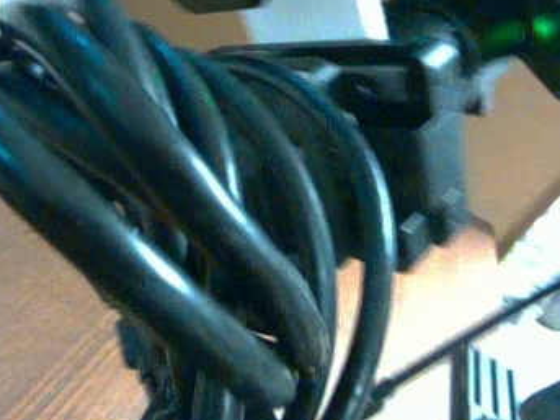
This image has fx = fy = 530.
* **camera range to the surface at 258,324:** 8 centimetres
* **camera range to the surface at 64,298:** 47 centimetres
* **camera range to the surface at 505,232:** 94 centimetres
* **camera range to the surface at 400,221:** 17 centimetres
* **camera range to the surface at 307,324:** 8 centimetres
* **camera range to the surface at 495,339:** 68 centimetres
